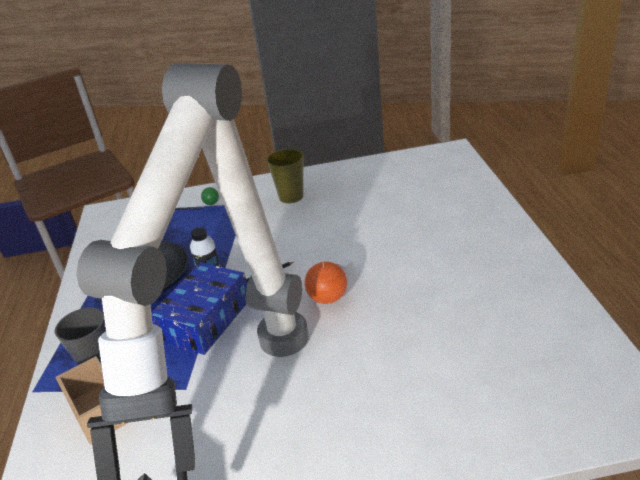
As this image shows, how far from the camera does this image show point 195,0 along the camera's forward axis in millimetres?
3976

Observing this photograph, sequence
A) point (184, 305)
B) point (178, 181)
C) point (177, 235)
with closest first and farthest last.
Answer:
point (178, 181) → point (184, 305) → point (177, 235)

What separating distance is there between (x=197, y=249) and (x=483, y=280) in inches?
21.55

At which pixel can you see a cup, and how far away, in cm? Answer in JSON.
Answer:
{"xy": [288, 174], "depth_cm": 139.7}

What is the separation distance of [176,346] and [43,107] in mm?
1976

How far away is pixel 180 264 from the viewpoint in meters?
1.270

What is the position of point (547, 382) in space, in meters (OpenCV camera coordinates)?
(0.346, 0.217, 0.945)

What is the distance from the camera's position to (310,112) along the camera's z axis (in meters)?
2.913

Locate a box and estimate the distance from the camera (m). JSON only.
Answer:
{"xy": [201, 307], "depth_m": 1.075}

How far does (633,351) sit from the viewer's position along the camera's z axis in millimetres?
975

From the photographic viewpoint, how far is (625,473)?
1.787 m

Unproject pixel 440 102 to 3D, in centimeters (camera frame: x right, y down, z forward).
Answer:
(66.1, -75.4, 341.0)

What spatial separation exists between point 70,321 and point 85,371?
4.25 inches

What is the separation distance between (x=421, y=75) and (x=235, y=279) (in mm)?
3113

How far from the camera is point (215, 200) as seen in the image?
1.466m

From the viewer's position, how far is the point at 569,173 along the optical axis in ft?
10.242

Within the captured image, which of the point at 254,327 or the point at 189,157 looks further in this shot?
the point at 254,327

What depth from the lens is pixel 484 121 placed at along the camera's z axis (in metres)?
3.711

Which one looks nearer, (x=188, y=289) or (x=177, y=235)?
(x=188, y=289)
